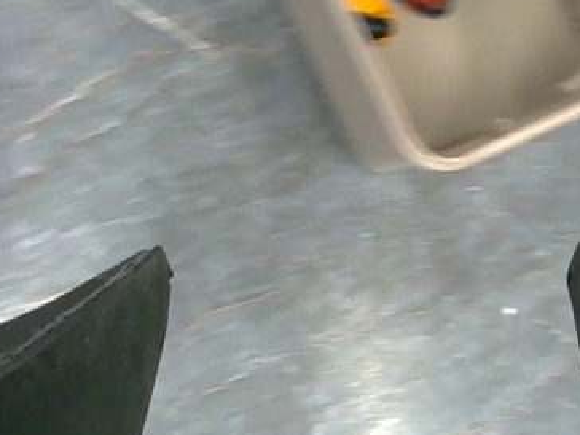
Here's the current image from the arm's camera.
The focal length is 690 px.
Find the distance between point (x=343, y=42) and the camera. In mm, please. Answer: 291 mm
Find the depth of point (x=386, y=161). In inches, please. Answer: 13.1 in
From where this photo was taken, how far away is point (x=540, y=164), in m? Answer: 0.402 m
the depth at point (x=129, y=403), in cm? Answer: 12.9 cm
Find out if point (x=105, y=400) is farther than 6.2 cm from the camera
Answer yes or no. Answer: Yes
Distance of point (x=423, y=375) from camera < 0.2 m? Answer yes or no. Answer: No
